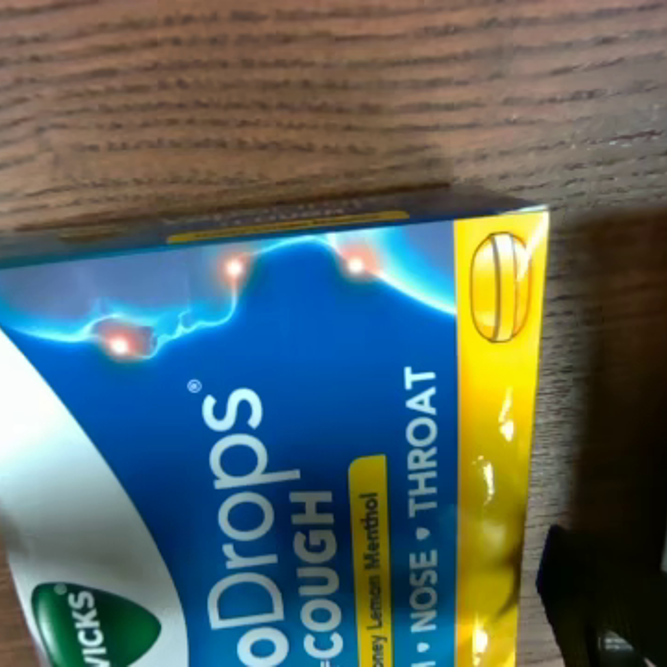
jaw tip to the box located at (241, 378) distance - 34 millimetres
